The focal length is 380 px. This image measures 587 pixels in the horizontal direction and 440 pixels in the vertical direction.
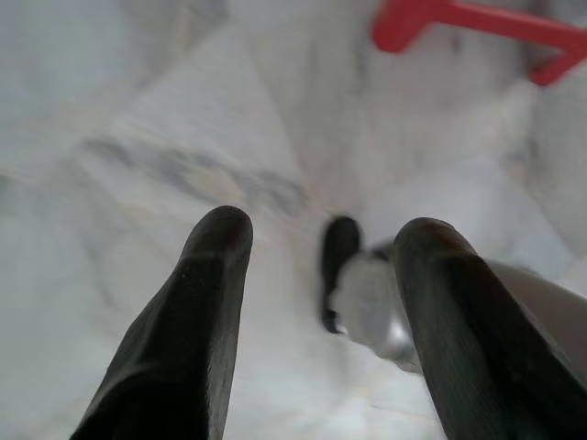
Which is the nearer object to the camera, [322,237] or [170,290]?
[170,290]

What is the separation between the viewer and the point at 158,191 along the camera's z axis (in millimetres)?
638

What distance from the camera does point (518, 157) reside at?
0.671 m

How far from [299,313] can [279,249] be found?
11.4 centimetres

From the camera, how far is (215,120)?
2.102 ft

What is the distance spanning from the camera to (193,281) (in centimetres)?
6.8

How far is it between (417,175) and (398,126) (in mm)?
93

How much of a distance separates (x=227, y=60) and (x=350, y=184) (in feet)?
0.990

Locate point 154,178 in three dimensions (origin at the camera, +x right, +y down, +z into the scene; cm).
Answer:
(-23.9, -6.8, 63.8)

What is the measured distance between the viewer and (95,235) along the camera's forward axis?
63.7 centimetres

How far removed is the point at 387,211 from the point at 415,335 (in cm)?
58.0

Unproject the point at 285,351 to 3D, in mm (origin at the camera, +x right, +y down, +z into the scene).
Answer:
(-16, 230, 644)

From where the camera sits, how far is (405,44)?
0.626 metres

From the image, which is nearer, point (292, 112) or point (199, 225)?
point (199, 225)

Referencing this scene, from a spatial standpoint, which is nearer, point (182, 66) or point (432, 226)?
point (432, 226)

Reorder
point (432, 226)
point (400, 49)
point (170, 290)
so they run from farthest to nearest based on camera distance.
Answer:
1. point (400, 49)
2. point (432, 226)
3. point (170, 290)

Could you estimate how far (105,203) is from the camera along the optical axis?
637mm

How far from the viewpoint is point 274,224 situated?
2.114 feet

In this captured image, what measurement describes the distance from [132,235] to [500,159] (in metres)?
0.661

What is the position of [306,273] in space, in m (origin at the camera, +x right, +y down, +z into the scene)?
(0.020, 0.096, 0.646)

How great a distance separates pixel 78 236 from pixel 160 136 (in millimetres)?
221

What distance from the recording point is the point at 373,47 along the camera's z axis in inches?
25.71

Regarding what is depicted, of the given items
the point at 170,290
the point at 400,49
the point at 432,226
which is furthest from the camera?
the point at 400,49
